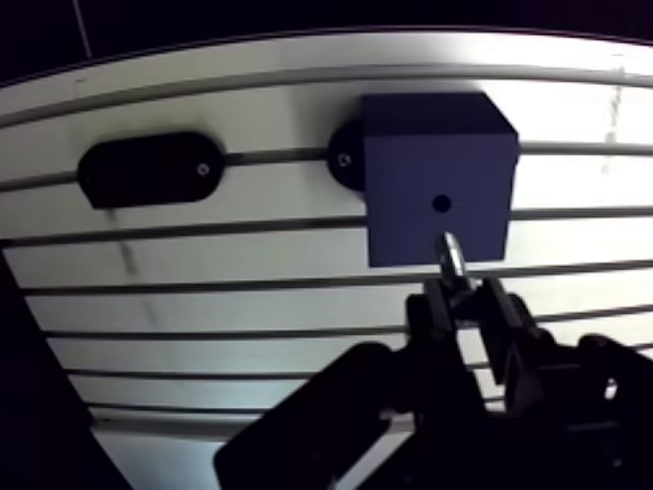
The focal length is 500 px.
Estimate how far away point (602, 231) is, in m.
0.345
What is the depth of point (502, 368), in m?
0.145
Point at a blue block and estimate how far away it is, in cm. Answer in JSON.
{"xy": [411, 149], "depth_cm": 22.9}
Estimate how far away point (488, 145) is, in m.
0.230
